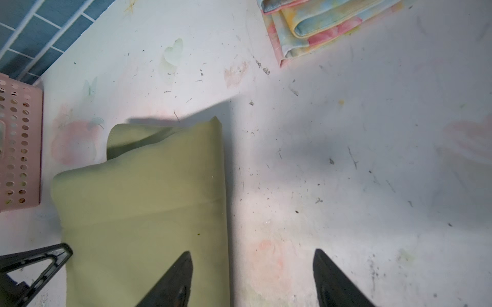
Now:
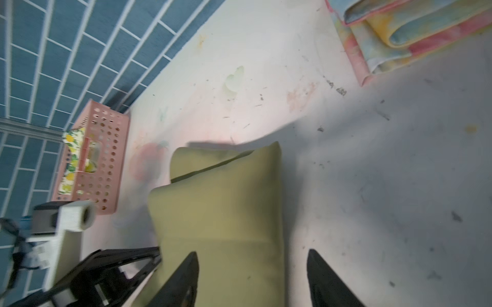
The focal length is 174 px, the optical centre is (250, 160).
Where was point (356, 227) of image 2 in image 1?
[275, 177]
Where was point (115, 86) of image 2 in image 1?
[12, 47]
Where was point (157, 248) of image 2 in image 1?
moved
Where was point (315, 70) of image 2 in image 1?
[246, 51]
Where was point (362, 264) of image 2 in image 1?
[280, 203]
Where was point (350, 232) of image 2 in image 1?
[272, 182]
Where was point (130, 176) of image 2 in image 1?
[54, 161]
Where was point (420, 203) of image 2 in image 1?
[313, 155]
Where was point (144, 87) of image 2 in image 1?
[59, 52]
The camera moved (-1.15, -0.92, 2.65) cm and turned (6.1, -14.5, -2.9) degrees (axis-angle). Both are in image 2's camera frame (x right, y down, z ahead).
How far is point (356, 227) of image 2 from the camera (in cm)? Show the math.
Match in image 1: (275, 177)
Lens distortion: small
Corrected for the turn = (275, 177) rotated by (-6.1, 14.5, 2.9) degrees = (322, 201)
Parallax in x = 322 - 356 = -34 px
Pixels from centre = 322 - 250 = 72 px
Depth = (focal length × move right - pixels from centre × move ahead) / parallax = (174 × (-1.15) - 72 × 2.65) / (-34) = (-200.1 - 190.8) / (-34) = -390.9 / (-34) = 11.5 cm
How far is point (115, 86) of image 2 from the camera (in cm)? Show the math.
Match in image 1: (12, 47)
Lens distortion: small, but non-square pixels can throw off triangulation
Depth ≈ 46.2 cm
